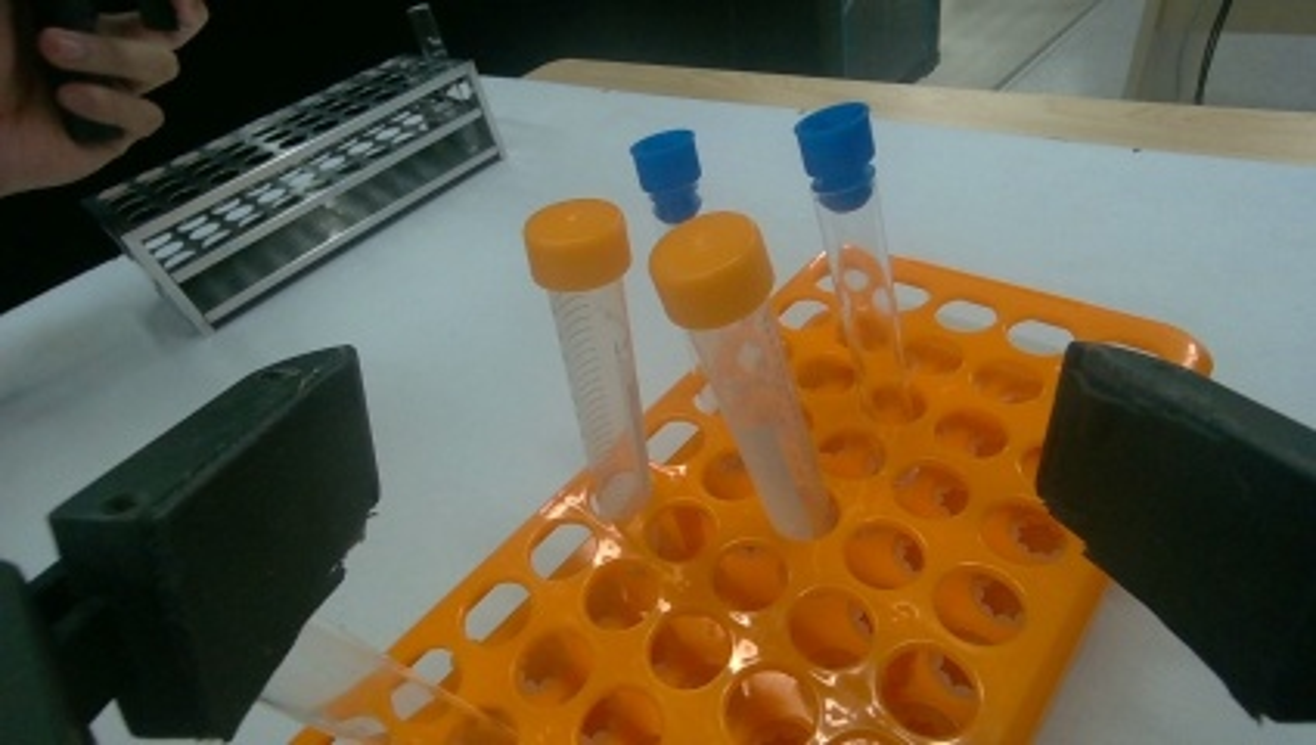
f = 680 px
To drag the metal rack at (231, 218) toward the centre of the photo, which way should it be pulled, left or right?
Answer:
right
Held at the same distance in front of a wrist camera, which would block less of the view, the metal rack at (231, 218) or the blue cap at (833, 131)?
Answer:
the blue cap
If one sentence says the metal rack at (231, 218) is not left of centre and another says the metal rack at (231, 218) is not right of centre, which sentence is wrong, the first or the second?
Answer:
the first
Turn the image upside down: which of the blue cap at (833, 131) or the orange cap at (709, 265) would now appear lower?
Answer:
the blue cap
